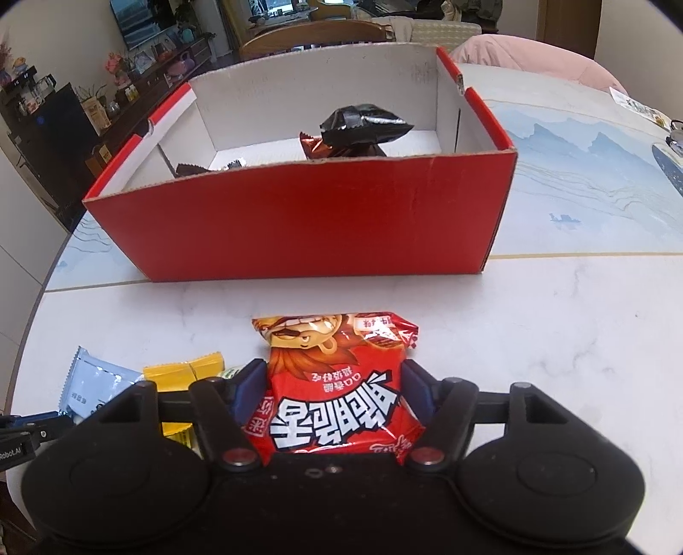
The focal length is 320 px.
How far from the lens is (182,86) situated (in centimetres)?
26.7

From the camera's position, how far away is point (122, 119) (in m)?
1.907

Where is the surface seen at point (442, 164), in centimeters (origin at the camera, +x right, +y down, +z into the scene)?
(5.0, -5.9, 13.4)

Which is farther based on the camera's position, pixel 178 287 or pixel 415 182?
pixel 178 287

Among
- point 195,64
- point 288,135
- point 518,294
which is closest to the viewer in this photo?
point 518,294

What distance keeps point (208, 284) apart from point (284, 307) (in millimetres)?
73

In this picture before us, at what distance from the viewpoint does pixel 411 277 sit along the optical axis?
0.224 m

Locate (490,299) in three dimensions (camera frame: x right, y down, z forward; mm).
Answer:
(109, 6, 205)

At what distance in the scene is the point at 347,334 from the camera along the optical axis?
5.99 inches

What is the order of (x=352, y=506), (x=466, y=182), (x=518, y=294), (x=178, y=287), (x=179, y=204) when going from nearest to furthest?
1. (x=352, y=506)
2. (x=466, y=182)
3. (x=179, y=204)
4. (x=518, y=294)
5. (x=178, y=287)

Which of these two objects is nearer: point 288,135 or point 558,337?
point 558,337

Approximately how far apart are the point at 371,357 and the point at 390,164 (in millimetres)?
90

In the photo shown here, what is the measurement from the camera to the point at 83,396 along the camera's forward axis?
183 mm

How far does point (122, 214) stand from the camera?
0.176 meters

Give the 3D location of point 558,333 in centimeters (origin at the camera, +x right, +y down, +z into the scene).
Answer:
(15.7, 2.9, 18.3)

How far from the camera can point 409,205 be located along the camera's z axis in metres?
0.161

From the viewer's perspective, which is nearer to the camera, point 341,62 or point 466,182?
point 466,182

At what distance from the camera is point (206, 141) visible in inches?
13.09

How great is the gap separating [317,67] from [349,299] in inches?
9.60

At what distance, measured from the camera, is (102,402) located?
18.3 centimetres

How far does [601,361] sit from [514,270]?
0.099 metres

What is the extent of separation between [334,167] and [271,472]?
0.128 metres

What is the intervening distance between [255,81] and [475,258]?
0.286 m
